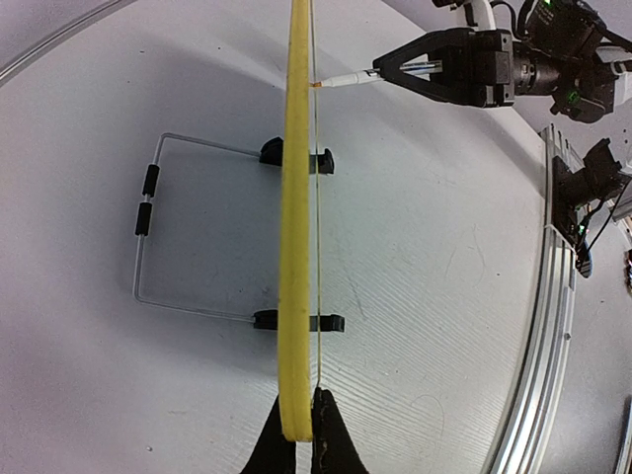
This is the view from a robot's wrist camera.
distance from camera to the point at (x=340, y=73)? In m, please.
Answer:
0.413 metres
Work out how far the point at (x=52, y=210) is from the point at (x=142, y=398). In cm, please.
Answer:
17.4 centimetres
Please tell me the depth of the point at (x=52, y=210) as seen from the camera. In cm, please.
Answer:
23.3 centimetres
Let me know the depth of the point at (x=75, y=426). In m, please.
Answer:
0.182 metres
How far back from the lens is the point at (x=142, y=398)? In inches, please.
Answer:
8.3 inches
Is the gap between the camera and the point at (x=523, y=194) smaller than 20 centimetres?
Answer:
No
